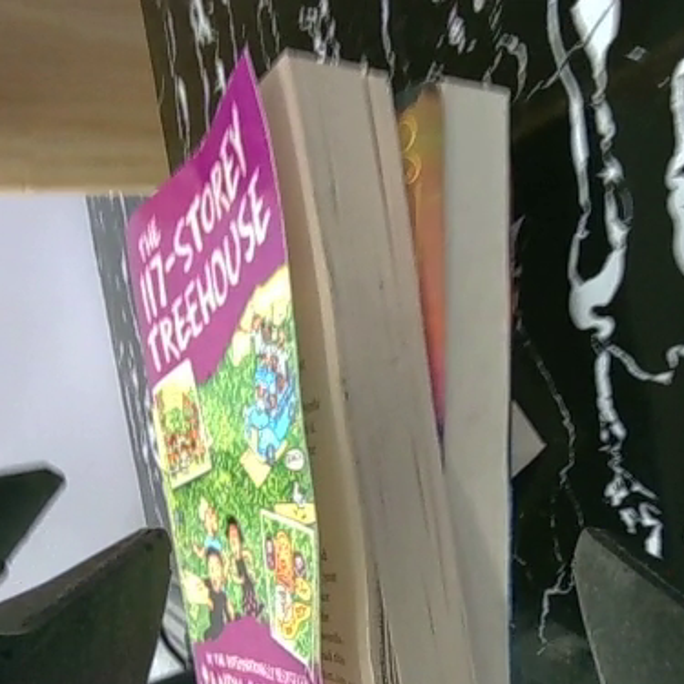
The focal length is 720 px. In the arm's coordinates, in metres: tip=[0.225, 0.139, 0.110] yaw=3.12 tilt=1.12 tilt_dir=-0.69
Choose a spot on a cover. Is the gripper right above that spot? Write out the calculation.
Cover: pixel (208, 247)
Where the gripper would land: (677, 461)
Gap right in the picture ≈ -0.101 m
Gap up in the picture ≈ 0.059 m
Picture right, in the arm's axes = (cos(yaw), sin(yaw)) = (cos(3.12), sin(3.12)) = (-1.000, 0.022)
Picture up, in the arm's axes = (-sin(yaw), cos(yaw)) = (-0.022, -1.000)
Move = gap right * picture right + gap up * picture up = -0.101 * (-1.000, 0.022) + 0.059 * (-0.022, -1.000) = (0.100, -0.061) m
Goal = tip + move = (0.225, 0.139) + (0.100, -0.061) = (0.325, 0.078) m
Distance to move = sqrt(0.100^2 + (-0.061)^2) = 0.117 m
Lined up (within 0.02 m)? 0.117 >= 0.02, so no
